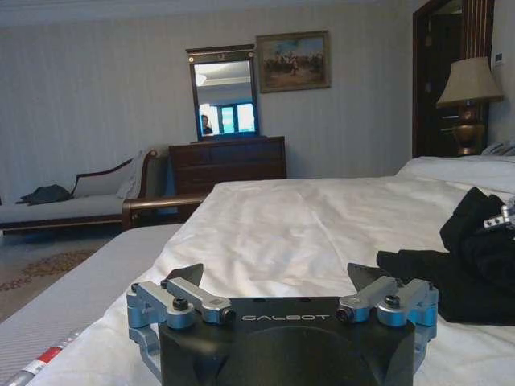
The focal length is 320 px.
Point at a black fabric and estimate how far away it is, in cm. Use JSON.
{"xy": [54, 193], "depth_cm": 336.0}
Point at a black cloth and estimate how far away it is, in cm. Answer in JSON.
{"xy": [472, 277], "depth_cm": 43.4}
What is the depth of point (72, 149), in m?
3.597
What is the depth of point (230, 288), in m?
0.514
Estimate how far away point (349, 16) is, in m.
3.499
